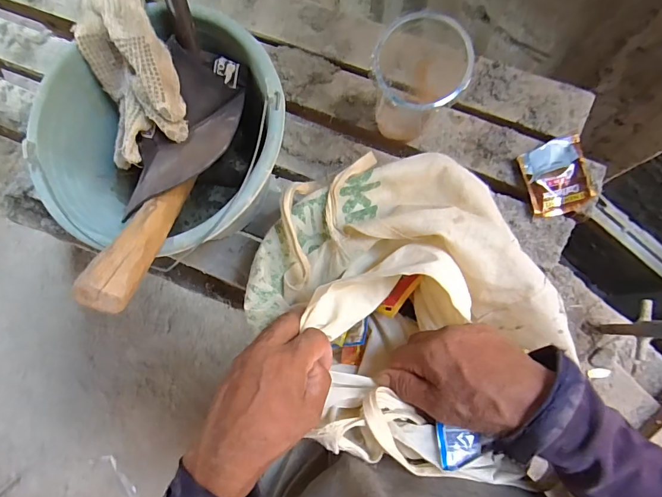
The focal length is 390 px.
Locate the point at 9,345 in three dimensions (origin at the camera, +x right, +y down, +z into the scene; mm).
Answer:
(-1150, 345, 1312)

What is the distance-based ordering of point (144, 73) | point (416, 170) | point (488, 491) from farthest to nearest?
point (416, 170) → point (144, 73) → point (488, 491)

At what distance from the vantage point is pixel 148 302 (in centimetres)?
133.1

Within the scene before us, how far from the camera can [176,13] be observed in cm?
36.8

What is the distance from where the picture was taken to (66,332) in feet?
4.310

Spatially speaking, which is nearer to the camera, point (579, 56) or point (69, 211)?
point (69, 211)

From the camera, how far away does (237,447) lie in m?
0.272

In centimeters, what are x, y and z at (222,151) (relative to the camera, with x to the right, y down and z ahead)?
(-10.0, -8.8, 35.7)

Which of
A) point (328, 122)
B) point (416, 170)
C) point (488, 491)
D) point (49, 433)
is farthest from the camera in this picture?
point (49, 433)

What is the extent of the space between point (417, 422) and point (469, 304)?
0.115 m

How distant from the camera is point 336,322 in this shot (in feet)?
1.195

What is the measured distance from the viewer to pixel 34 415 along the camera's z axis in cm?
127.9

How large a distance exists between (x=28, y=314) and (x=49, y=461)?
1.710ft

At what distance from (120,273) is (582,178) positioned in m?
0.492

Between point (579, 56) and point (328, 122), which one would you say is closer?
point (328, 122)

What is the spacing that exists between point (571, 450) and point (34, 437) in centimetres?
164.8

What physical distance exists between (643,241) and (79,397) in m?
2.313

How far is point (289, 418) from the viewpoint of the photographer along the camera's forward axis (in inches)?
11.25

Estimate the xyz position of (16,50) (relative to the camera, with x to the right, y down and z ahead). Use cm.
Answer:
(-47.2, -29.6, 57.6)

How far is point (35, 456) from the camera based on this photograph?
1259mm

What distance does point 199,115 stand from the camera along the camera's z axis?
15.14 inches

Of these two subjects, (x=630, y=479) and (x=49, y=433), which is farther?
(x=49, y=433)

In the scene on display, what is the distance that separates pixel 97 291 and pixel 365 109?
410mm
